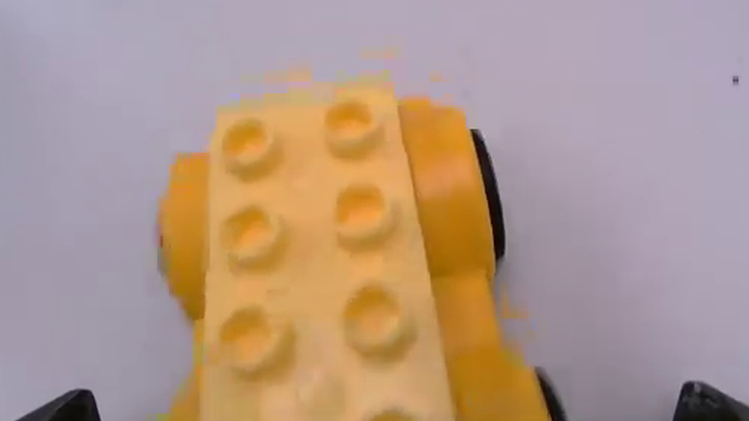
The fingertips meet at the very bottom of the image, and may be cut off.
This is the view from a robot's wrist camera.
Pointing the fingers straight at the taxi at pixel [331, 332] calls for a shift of 0.007 m to the left and 0.026 m up.
